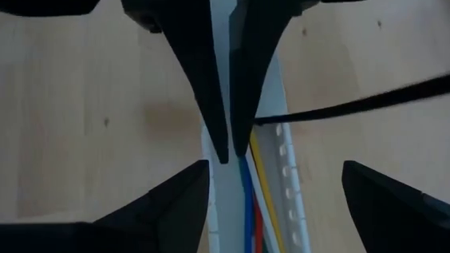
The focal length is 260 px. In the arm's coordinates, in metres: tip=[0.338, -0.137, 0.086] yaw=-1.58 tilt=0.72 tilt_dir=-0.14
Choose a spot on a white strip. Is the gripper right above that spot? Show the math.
White strip: at (257, 186)
Going straight down, the gripper lands at: (251, 192)
Gap right in the image ≈ 0.005 m
Gap up in the image ≈ 0.004 m
Image right, in the arm's axes = (cos(yaw), sin(yaw)) = (cos(-1.58), sin(-1.58)) = (-0.009, -1.000)
Image up, in the arm's axes = (-sin(yaw), cos(yaw)) = (1.000, -0.009)
Move = gap right × image right + gap up × image up = 0.005 × (-0.009, -1.000) + 0.004 × (1.000, -0.009) = (0.004, -0.005) m
Goal = tip + move = (0.338, -0.137) + (0.004, -0.005) = (0.342, -0.142) m
Length of the move = √(0.004² + (-0.005)²) = 0.006 m
Lined up (within 0.02 m)? 0.006 < 0.02, so yes
